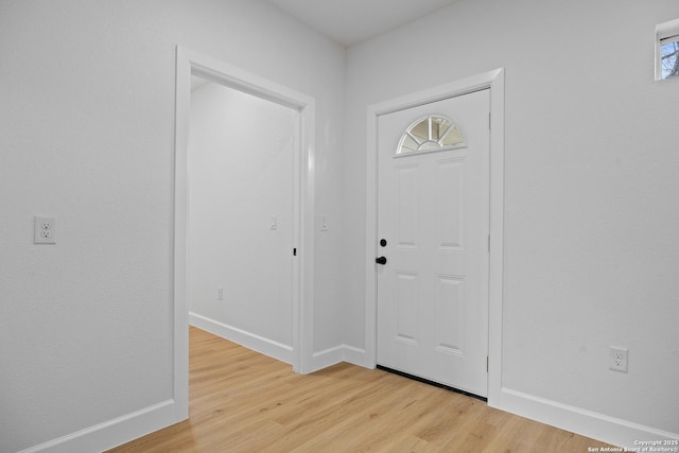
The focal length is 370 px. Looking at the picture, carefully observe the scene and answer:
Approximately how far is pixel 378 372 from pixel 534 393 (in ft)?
3.72

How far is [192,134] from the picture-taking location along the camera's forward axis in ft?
14.8

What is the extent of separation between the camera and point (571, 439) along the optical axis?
1.98 metres

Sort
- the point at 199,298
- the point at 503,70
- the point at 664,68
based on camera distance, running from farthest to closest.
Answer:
the point at 199,298 → the point at 503,70 → the point at 664,68

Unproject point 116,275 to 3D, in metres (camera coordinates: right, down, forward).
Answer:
(-1.16, 0.25, 1.93)

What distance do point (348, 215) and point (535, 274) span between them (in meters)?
1.53

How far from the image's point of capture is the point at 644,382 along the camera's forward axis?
1.88m

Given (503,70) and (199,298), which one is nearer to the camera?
(503,70)

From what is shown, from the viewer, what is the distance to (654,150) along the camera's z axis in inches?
73.6

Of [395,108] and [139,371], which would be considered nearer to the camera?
[139,371]

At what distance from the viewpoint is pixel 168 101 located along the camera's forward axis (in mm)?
2139

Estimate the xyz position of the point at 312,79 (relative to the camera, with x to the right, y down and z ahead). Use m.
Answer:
(-0.22, -1.19, 3.02)

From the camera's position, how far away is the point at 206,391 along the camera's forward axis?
256cm

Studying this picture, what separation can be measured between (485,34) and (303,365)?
270 centimetres

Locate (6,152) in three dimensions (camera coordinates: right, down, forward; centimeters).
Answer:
(-144, -32, 162)

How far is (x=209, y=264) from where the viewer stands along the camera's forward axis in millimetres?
4176

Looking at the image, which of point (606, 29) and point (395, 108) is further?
point (395, 108)

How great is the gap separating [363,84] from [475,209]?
1470 millimetres

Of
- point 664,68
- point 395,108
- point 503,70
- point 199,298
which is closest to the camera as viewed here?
point 664,68

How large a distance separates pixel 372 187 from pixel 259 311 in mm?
1556

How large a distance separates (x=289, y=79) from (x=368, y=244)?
4.72 ft

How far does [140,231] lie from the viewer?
2029 millimetres

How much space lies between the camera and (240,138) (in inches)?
150
